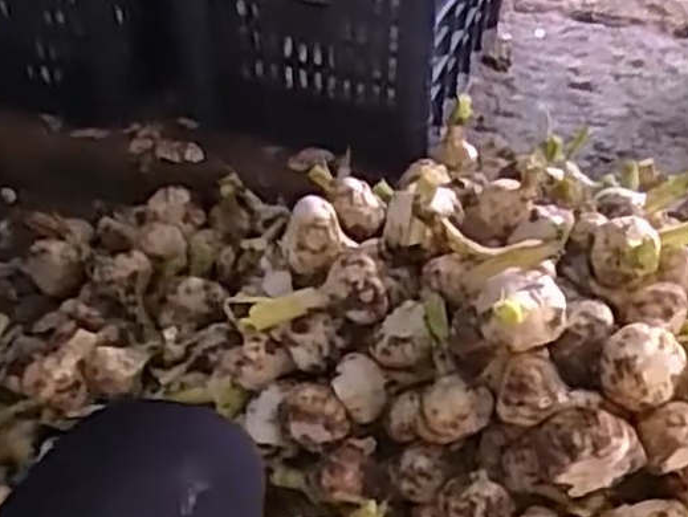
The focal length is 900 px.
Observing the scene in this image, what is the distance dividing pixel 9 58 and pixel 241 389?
625 mm

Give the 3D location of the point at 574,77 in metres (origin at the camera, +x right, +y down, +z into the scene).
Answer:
(0.339, -0.265, 1.300)

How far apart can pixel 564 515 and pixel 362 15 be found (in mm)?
620

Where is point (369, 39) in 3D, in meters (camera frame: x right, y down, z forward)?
(0.031, -0.242, 1.013)

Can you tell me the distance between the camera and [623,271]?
0.59m

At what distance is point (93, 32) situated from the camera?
106.0cm

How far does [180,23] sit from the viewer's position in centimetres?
103.7

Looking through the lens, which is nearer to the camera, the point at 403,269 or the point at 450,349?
the point at 450,349

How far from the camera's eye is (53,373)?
0.79 metres

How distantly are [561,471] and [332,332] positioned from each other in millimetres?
201

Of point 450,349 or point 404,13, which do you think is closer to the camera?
point 450,349

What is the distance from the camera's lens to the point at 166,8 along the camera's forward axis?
1.02 metres

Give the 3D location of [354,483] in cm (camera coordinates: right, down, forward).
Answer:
(0.8, 15.4, 61.3)

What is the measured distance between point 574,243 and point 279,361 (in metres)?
0.23

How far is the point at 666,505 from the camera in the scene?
21.28 inches

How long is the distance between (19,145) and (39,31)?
137 millimetres

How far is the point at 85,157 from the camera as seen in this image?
3.629 feet

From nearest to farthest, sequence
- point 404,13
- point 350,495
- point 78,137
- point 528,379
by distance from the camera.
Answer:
point 528,379 → point 350,495 → point 404,13 → point 78,137

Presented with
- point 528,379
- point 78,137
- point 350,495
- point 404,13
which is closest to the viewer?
point 528,379

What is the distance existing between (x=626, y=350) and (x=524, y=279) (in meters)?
0.08

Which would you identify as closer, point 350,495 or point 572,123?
point 350,495

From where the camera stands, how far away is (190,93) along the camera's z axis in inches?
43.51

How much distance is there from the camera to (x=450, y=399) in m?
0.57
